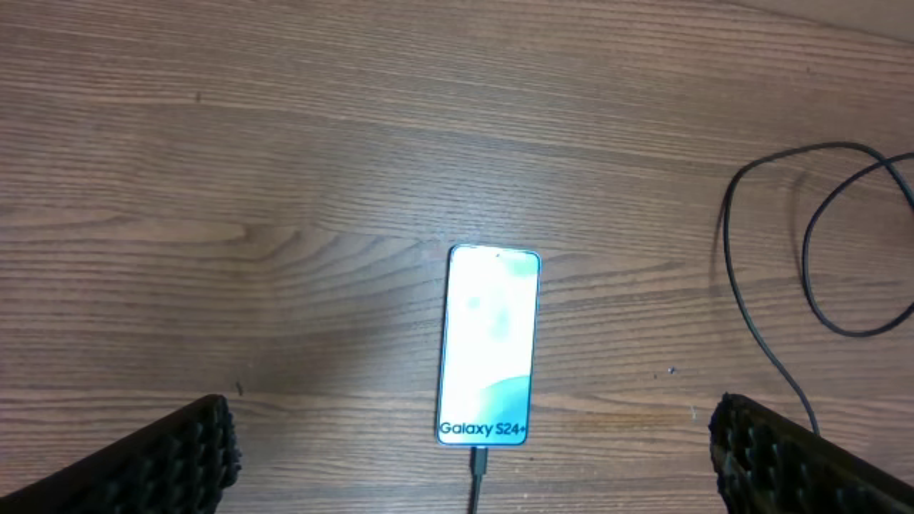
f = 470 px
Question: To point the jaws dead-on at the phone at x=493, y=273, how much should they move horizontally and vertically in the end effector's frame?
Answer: 2.8 cm to the right, 10.4 cm down

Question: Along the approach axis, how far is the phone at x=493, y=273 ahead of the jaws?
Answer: 26.0 cm

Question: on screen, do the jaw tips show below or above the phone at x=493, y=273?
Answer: below

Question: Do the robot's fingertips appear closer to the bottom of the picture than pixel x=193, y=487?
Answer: no

